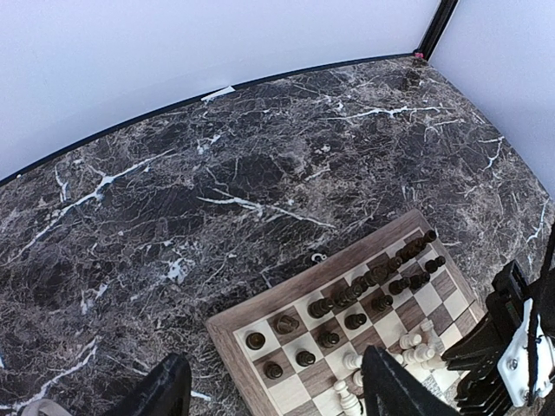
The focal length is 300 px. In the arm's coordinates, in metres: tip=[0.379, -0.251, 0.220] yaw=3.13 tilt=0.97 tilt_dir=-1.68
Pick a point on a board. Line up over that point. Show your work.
Board: at (303, 392)
Going straight down, the gripper lands at: (251, 370)
Error right in the image ≈ 0.048 m
Error up in the image ≈ -0.022 m
Image right, in the arm's axes = (cos(yaw), sin(yaw)) = (cos(3.13), sin(3.13)) = (-1.000, 0.012)
Image up, in the arm's axes = (-sin(yaw), cos(yaw)) = (-0.012, -1.000)
Move = error right * image right + error up * image up = 0.048 * (-1.000, 0.012) + (-0.022) * (-0.012, -1.000) = (-0.048, 0.023) m
Target = tip + move = (0.379, -0.251) + (-0.048, 0.023) = (0.331, -0.228) m
Distance to move = sqrt((-0.048)^2 + 0.023^2) = 0.053 m
Lined up before moving (within 0.02 m)? 0.053 >= 0.02, so no
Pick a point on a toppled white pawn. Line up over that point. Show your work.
Toppled white pawn: at (409, 340)
Going straight down, the gripper lands at: (251, 370)
Error right in the image ≈ 0.161 m
Error up in the image ≈ 0.018 m
Image right, in the arm's axes = (cos(yaw), sin(yaw)) = (cos(3.13), sin(3.13)) = (-1.000, 0.012)
Image up, in the arm's axes = (-sin(yaw), cos(yaw)) = (-0.012, -1.000)
Move = error right * image right + error up * image up = 0.161 * (-1.000, 0.012) + 0.018 * (-0.012, -1.000) = (-0.161, -0.016) m
Target = tip + move = (0.379, -0.251) + (-0.161, -0.016) = (0.218, -0.267) m
Distance to move = sqrt((-0.161)^2 + (-0.016)^2) = 0.162 m
Lined up before moving (within 0.02 m)? 0.162 >= 0.02, so no
